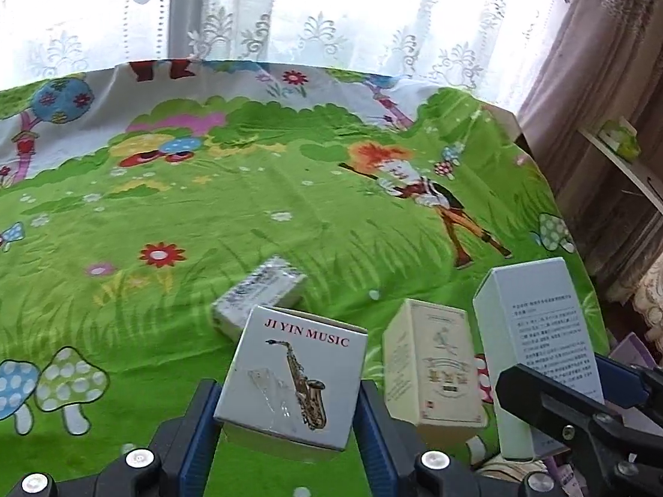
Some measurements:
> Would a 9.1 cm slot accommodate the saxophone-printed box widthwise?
yes
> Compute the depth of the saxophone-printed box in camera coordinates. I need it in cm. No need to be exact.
11 cm
